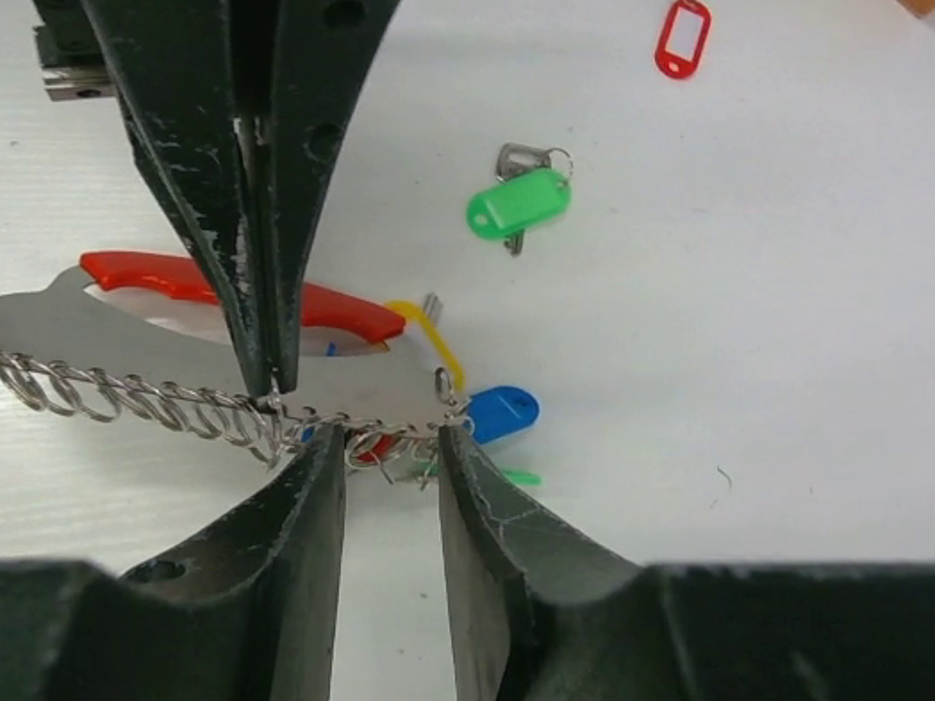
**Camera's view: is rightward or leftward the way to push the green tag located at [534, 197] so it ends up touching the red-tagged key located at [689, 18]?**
Rightward.

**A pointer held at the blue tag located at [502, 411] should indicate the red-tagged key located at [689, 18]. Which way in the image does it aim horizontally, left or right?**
Right.

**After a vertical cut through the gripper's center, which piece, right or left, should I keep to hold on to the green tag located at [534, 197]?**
Right.

